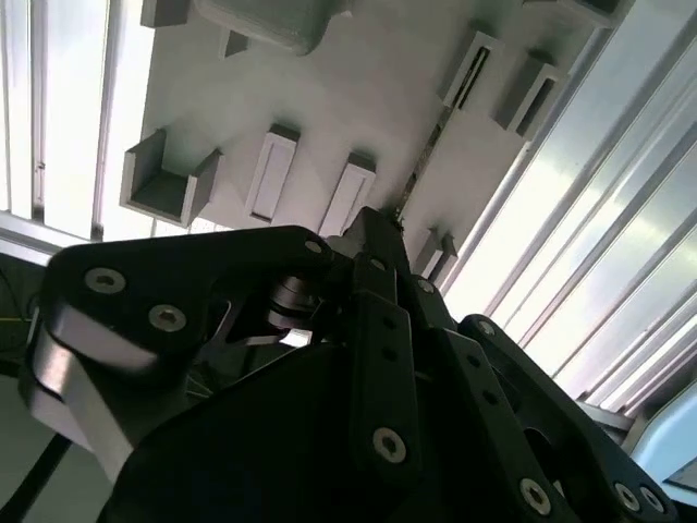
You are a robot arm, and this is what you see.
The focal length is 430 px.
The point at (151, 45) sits 9 in from the camera.
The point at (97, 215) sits 11 in from the camera.
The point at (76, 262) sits 3 in from the camera.
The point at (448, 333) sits 4 in from the camera.
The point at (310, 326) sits 5 in from the camera.
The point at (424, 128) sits 10 in from the camera.
